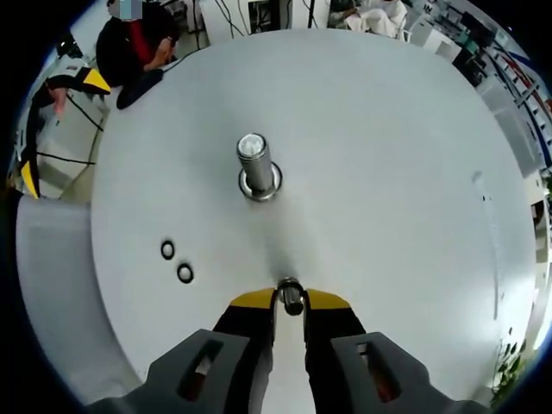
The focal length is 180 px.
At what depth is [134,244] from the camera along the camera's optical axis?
153 mm

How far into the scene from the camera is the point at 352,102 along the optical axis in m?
0.194

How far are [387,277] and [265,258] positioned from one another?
0.381 feet

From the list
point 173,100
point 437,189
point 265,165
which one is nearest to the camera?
point 265,165

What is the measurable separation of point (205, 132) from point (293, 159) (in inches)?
4.20

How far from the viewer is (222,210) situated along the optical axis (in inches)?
6.31

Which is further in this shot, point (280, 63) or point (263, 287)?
point (280, 63)

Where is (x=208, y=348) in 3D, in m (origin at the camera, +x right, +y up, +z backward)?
(-0.027, -0.050, -0.048)

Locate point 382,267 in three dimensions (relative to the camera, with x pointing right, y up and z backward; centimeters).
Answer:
(9.3, -5.2, -14.6)

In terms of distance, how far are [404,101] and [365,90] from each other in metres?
0.074

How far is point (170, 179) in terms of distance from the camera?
16.9 centimetres

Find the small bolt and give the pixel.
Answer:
(289, 292)

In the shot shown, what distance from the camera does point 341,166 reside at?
170 mm

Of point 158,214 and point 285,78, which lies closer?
point 158,214

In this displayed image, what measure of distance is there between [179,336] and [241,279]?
0.098 metres

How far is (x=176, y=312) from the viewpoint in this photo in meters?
0.137

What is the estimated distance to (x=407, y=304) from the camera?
136mm

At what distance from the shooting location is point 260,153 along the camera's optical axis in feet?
0.321
